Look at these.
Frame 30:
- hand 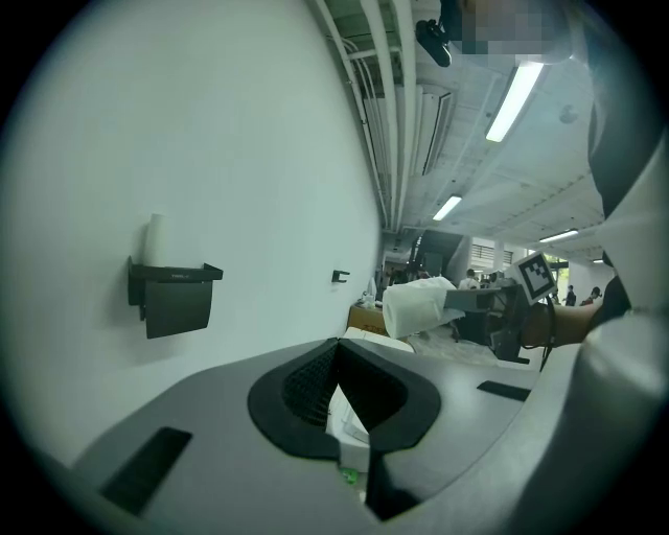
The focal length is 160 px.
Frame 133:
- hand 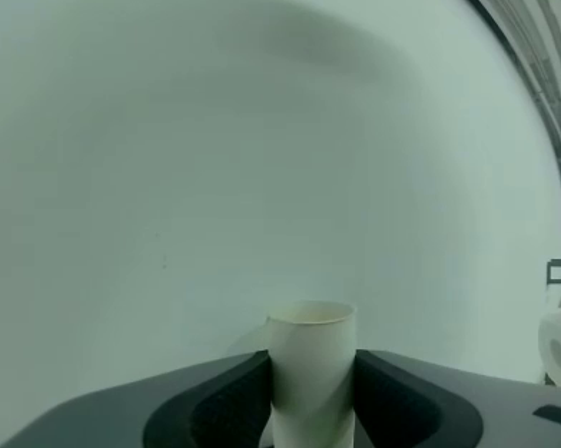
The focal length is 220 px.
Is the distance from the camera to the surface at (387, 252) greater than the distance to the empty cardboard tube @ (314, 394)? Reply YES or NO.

YES

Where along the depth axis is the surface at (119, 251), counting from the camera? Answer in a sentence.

The surface at (119, 251) has a depth from the camera of 0.099 m.

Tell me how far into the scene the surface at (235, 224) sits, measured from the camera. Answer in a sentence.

The camera's distance to the surface at (235, 224) comes out to 0.121 m.

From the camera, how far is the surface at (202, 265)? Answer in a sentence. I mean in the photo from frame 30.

Relative to the camera, the surface at (202, 265) sits at a depth of 0.333 m.

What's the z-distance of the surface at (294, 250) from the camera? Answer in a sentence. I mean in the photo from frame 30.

The z-distance from the camera to the surface at (294, 250) is 0.725 m.

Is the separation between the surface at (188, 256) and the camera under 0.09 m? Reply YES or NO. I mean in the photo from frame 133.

NO

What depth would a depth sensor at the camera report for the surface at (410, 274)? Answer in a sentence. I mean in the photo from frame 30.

The scene depth at the surface at (410, 274) is 4.579 m.

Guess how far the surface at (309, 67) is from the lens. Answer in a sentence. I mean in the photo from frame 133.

The surface at (309, 67) sits 0.154 m from the camera.

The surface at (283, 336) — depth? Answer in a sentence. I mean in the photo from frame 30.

The estimated depth of the surface at (283, 336) from the camera is 0.734 m.

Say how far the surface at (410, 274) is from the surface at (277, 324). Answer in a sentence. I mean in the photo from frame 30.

The distance from the surface at (410, 274) to the surface at (277, 324) is 4.670 m.

